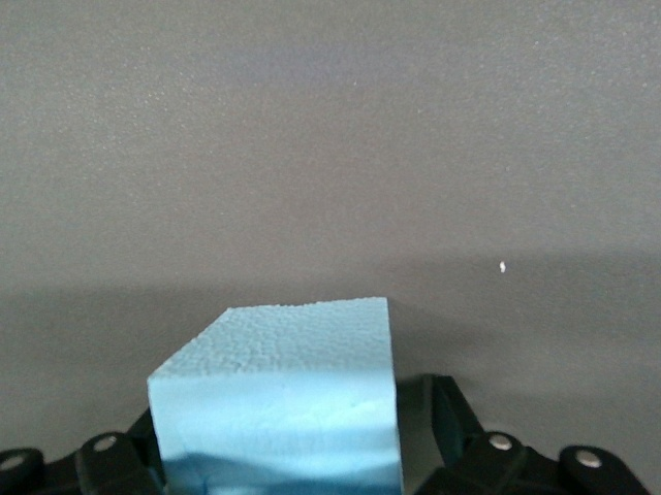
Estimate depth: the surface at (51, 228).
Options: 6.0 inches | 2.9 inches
6.0 inches
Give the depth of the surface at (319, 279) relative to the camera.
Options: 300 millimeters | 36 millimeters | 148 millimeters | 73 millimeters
148 millimeters
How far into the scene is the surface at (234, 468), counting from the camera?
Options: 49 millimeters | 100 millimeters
100 millimeters
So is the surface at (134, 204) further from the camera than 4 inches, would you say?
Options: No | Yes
Yes
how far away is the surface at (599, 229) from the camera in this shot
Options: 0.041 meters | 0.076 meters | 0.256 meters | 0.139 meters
0.139 meters
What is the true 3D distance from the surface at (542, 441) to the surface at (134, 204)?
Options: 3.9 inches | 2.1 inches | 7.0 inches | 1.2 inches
7.0 inches
